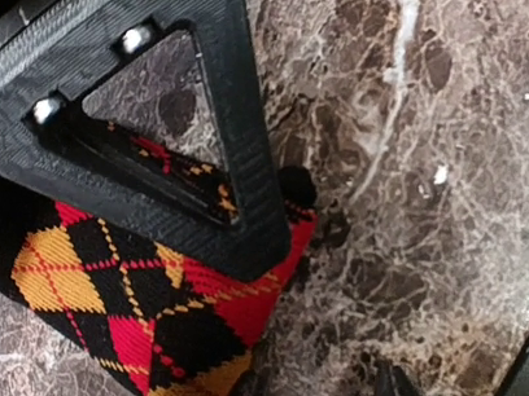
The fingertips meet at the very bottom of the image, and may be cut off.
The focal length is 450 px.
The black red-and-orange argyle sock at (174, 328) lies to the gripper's left.
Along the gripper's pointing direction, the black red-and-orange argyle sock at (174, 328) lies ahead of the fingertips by 1.2 cm.
